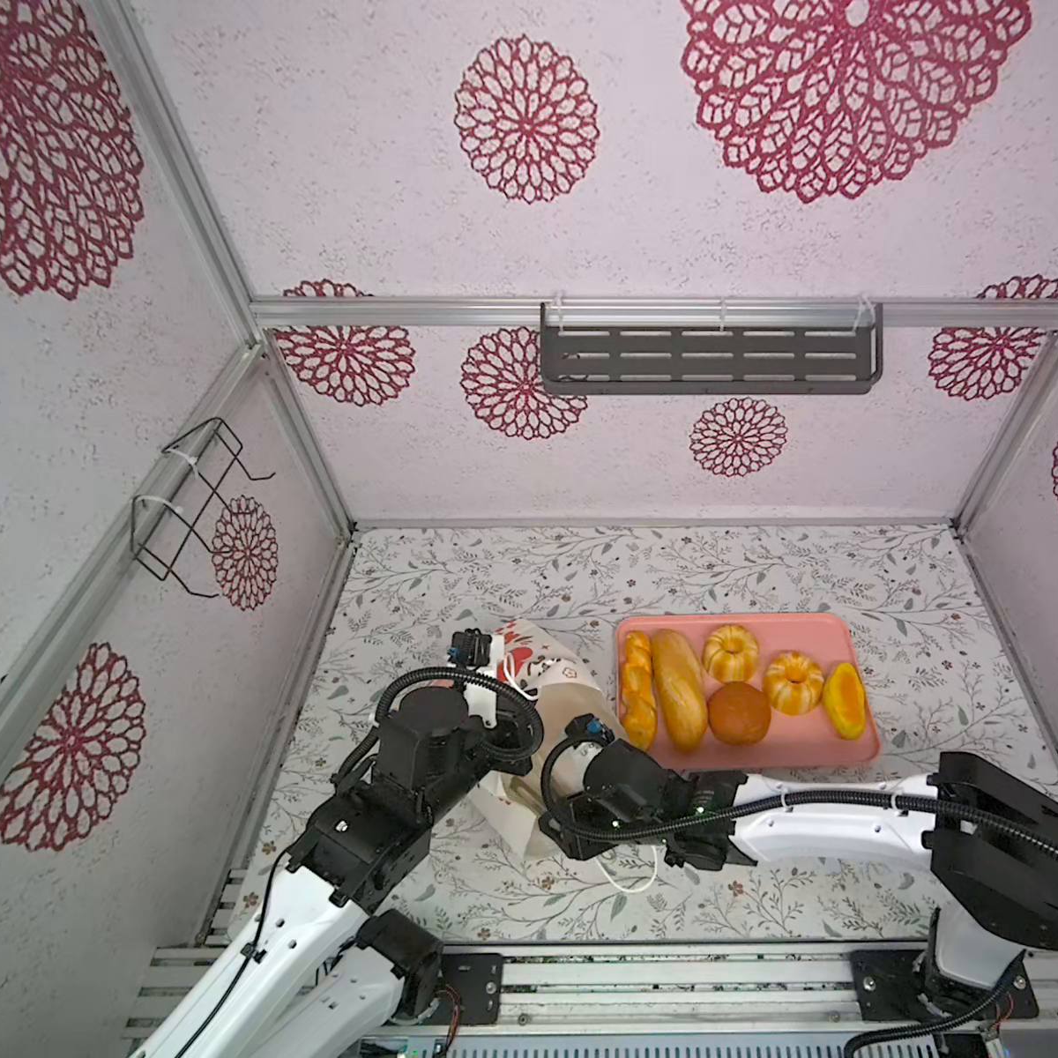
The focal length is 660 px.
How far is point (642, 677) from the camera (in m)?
0.996
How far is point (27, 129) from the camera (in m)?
0.613
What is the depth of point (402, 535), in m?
1.222
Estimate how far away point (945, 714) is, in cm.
99.0
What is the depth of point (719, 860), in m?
0.594
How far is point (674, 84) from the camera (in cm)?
75.1
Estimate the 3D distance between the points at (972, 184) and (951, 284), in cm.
13.4
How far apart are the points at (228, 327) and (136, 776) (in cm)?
61.2
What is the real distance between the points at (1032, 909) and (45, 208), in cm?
103.3
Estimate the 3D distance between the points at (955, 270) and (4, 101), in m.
1.074
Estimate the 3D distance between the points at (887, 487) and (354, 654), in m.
0.995
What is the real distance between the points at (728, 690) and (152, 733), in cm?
75.1
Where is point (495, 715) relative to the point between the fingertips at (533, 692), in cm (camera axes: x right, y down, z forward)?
-2.2, 0.6, -10.2
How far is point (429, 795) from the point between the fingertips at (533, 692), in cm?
20.0
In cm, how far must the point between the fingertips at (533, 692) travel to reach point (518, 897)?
28.8
